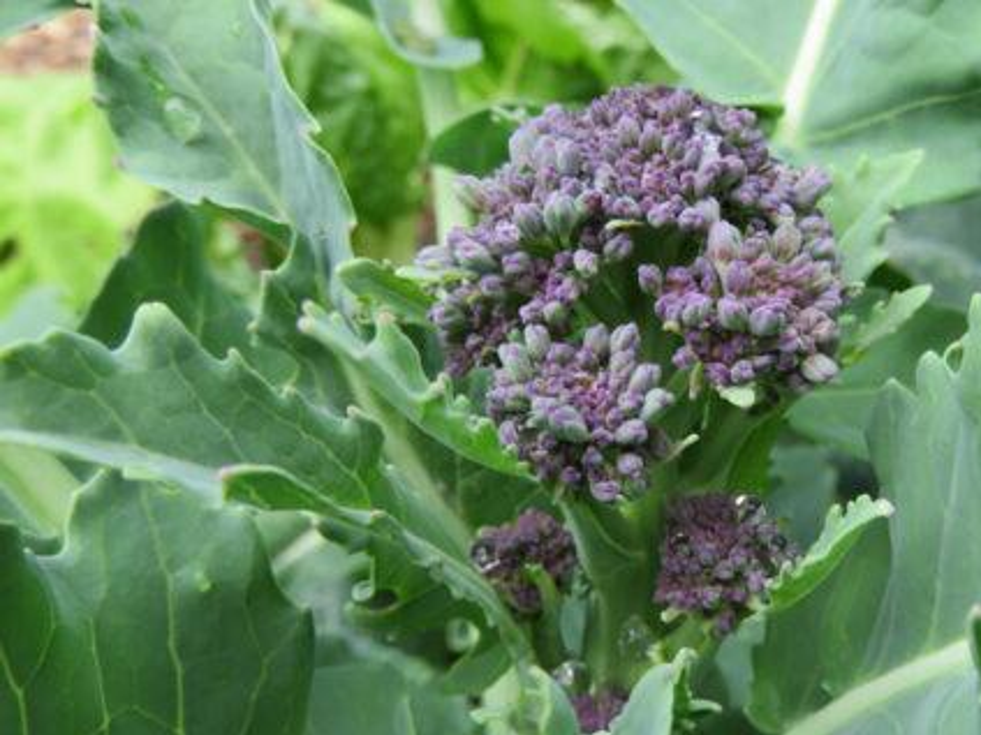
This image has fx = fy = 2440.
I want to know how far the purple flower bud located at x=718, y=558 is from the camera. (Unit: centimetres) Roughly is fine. 34 cm
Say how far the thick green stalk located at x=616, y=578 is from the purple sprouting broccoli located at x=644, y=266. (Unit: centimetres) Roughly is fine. 5 cm
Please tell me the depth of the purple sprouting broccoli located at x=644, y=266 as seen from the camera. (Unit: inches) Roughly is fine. 14 in
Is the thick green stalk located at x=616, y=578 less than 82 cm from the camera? Yes
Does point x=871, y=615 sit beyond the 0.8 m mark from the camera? No
